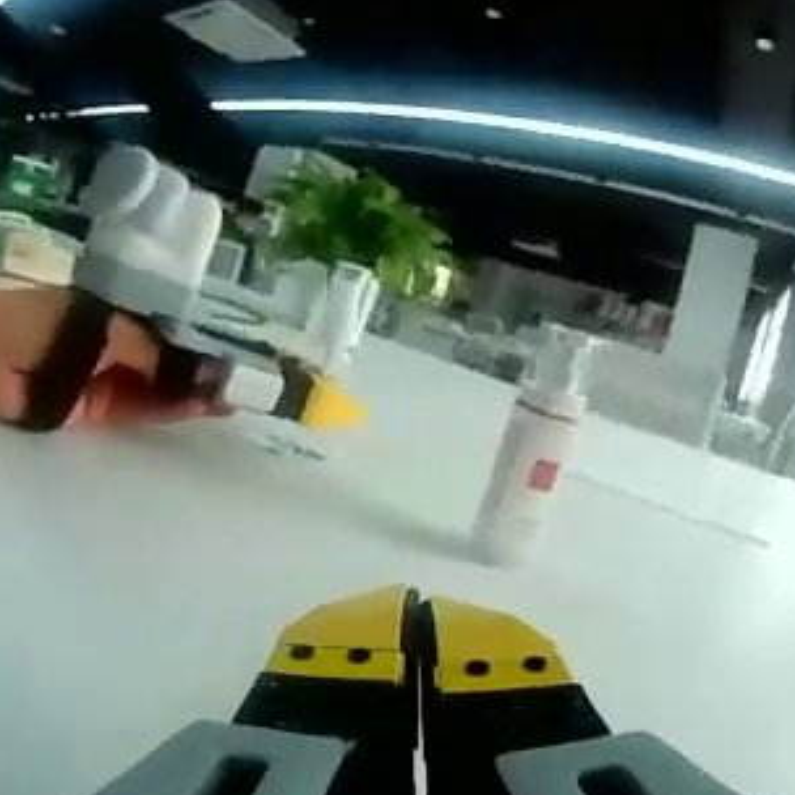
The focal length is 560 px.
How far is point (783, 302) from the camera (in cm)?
480.7
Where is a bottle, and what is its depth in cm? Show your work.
Pixel: (547, 414)
Endpoints: (502, 435), (566, 458)
Size in pixels = √((566 − 502)² + (458 − 435)²) = 68 px
True size ≈ 3.4 cm
Distance = focal length × true size / size in pixels = 560 × 3.4 / 68 = 28.0 cm
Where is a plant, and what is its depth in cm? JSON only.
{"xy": [362, 220], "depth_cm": 92.4}
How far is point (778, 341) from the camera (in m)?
4.694
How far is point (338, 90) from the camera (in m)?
4.334
